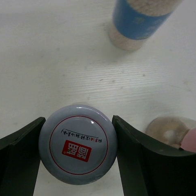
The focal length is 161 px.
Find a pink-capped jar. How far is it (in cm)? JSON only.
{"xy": [194, 138], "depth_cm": 13.8}
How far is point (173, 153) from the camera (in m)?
0.062
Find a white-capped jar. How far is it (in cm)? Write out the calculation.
Position in the image: (77, 144)
Edges: (78, 104), (78, 184)
Apparent size = 184 - 104 = 80 px
Actual size ≈ 5.6 cm
Depth = focal length · actual size / apparent size = 161 · 5.6 / 80 = 11.3 cm
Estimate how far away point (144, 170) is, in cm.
7.1
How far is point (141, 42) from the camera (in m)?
0.208
